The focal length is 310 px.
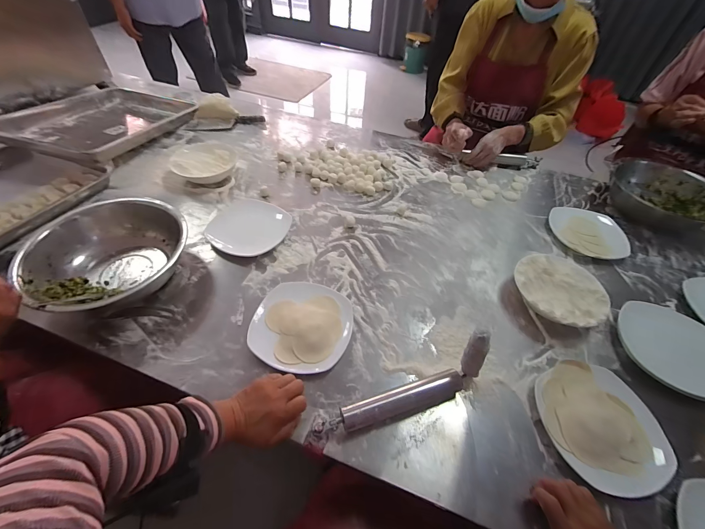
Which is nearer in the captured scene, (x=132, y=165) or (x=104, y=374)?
(x=104, y=374)

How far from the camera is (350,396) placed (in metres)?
0.514

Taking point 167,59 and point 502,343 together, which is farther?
point 167,59

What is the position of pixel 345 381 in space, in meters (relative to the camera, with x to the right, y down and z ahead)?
(-0.013, 0.200, 0.530)

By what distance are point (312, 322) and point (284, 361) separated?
0.083 m

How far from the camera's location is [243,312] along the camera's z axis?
60.5 centimetres

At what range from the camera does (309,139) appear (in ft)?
3.447

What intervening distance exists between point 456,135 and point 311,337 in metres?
0.728

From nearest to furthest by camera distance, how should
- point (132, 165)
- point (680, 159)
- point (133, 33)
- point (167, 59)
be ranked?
1. point (132, 165)
2. point (680, 159)
3. point (133, 33)
4. point (167, 59)

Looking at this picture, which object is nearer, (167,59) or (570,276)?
(570,276)

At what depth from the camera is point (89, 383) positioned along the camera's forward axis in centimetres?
61.4

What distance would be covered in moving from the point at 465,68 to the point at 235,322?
42.42 inches

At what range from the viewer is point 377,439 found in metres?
0.480

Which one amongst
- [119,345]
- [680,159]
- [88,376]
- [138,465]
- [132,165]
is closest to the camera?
[138,465]

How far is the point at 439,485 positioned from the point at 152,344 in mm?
524

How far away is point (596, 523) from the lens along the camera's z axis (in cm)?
39.5

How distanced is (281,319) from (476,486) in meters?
0.400

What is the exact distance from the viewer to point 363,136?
1.098 m

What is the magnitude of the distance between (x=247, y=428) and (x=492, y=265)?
1.980 feet

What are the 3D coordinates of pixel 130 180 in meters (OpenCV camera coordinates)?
(-0.607, -0.229, 0.846)

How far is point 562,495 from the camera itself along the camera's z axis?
1.344ft

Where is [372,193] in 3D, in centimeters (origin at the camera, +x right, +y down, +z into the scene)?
(5.8, -20.2, 87.5)

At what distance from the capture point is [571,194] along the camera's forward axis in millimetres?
950
